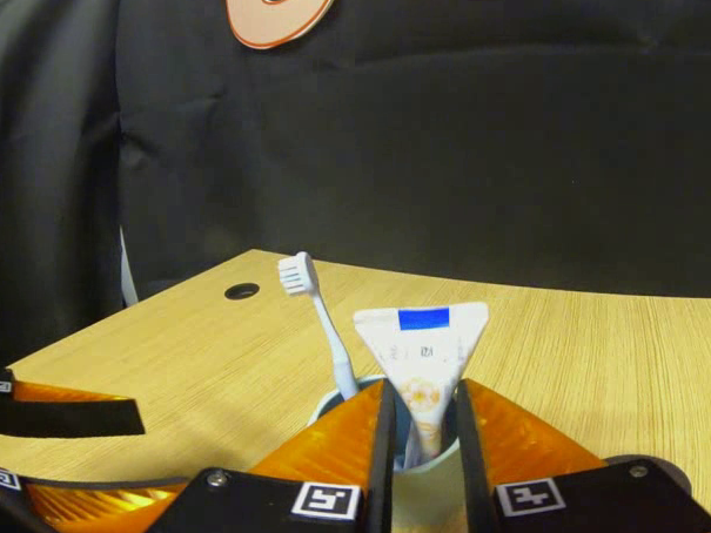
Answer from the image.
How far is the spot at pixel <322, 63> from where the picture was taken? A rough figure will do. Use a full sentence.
Seen from the camera, the spot at pixel <322, 63> lies at a depth of 435 mm.

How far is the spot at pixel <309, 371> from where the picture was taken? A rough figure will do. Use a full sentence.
Seen from the camera, the spot at pixel <309, 371> lies at a depth of 384 mm.

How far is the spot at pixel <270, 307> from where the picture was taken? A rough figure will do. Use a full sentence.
Seen from the camera, the spot at pixel <270, 307> lies at a depth of 524 mm.

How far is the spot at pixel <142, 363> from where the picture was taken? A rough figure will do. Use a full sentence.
Seen from the camera, the spot at pixel <142, 363> lies at a depth of 458 mm.

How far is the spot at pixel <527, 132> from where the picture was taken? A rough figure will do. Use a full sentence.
Seen from the camera, the spot at pixel <527, 132> lies at a depth of 343 mm.

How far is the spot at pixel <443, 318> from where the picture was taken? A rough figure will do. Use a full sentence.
Seen from the camera, the spot at pixel <443, 318> lies at a depth of 155 mm.

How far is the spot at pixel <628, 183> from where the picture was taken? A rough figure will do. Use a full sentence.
From the lens, the spot at pixel <628, 183> is about 307 mm away.

